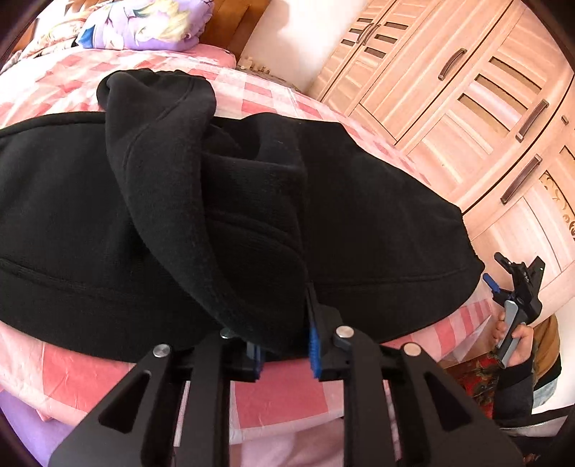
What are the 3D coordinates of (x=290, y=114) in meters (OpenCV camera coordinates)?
(0.004, -0.210, 0.339)

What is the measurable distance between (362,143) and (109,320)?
0.52 meters

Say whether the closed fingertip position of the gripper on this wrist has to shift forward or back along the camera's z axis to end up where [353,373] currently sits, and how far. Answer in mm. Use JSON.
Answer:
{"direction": "back", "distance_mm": 73}

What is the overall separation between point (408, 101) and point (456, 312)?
0.87 m

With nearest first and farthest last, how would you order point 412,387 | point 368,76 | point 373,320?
point 412,387, point 373,320, point 368,76

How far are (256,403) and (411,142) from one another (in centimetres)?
91.6

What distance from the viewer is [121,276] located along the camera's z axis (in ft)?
0.30

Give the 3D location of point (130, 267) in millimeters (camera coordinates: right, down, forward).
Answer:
(-85, 17, 96)

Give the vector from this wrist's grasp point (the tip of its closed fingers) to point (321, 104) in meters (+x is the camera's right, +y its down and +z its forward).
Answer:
(0.087, -0.376, 0.367)

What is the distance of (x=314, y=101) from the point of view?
1.604 ft

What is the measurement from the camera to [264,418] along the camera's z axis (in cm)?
9.0

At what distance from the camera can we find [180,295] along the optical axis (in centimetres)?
10.2

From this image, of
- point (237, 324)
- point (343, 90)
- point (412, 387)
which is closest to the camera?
point (412, 387)

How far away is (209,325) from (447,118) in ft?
2.94

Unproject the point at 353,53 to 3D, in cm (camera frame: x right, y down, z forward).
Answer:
(42.9, -120.8, 104.1)

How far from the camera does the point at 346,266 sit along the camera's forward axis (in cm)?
16.5

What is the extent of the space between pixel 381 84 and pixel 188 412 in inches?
48.83

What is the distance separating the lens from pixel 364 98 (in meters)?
0.95

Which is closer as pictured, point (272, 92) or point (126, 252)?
point (126, 252)

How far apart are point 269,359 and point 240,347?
4.4 centimetres

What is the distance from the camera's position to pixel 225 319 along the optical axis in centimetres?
7.6

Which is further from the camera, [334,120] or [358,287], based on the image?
[334,120]

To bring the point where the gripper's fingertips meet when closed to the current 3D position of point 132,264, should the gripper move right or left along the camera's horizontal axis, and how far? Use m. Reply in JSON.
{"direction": "left", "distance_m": 0.084}

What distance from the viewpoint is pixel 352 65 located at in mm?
1046

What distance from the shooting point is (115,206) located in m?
0.11

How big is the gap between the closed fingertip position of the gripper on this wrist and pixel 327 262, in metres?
0.04

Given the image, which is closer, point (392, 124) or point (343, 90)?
point (392, 124)
